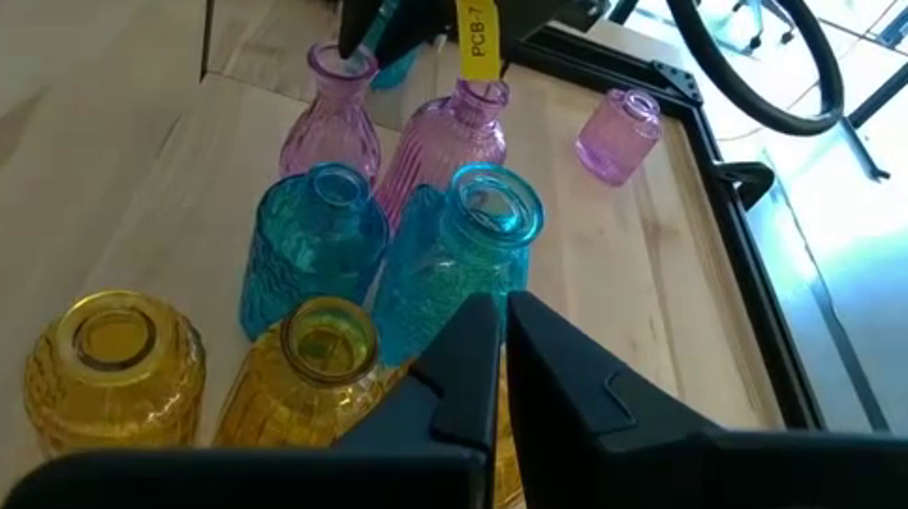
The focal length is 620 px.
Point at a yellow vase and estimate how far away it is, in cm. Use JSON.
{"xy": [115, 367], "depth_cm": 20.4}
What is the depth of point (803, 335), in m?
1.933
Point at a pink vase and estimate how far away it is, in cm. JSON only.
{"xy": [454, 138], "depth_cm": 33.4}
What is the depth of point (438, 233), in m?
0.274
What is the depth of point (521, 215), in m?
0.272
